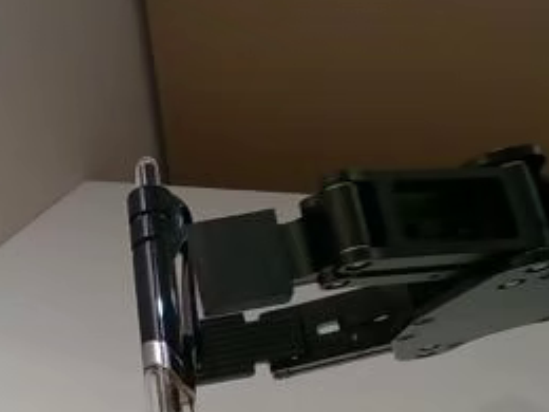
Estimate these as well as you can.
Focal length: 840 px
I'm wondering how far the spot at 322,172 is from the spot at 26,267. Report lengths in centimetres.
35.6cm.
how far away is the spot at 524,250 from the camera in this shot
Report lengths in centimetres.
17.0cm.
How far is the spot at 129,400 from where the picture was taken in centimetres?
50.9cm.
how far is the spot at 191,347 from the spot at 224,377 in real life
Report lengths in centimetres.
5.1cm.
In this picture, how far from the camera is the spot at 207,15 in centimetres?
89.7cm.
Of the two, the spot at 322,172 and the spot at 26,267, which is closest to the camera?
The spot at 26,267.
